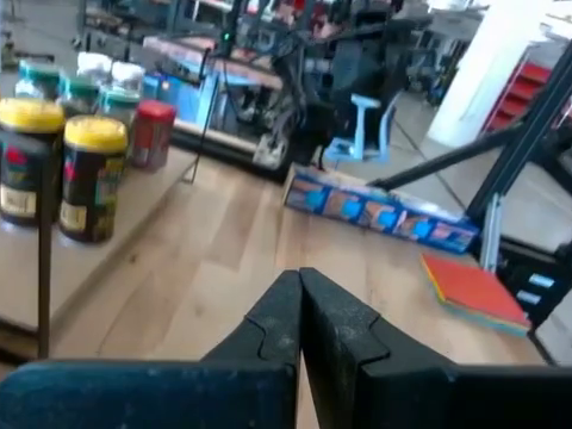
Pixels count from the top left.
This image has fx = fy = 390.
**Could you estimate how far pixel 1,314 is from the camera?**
Around 25.7 centimeters.

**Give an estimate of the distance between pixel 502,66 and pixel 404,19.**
approx 396.5 centimeters

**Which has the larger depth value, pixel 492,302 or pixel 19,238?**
Probably pixel 492,302.

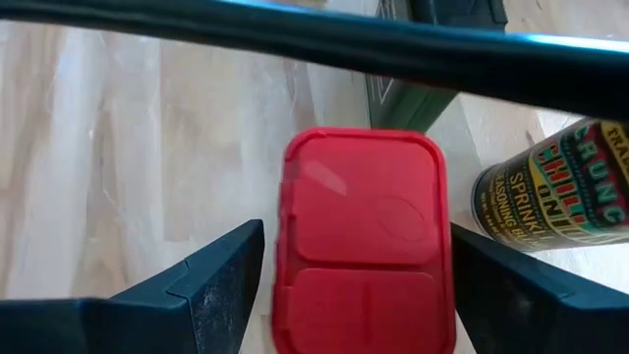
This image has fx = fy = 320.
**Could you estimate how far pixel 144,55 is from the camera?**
Around 19.1 centimeters.

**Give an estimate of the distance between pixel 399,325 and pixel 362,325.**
approx 0.9 centimeters

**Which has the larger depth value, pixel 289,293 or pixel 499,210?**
Probably pixel 499,210.

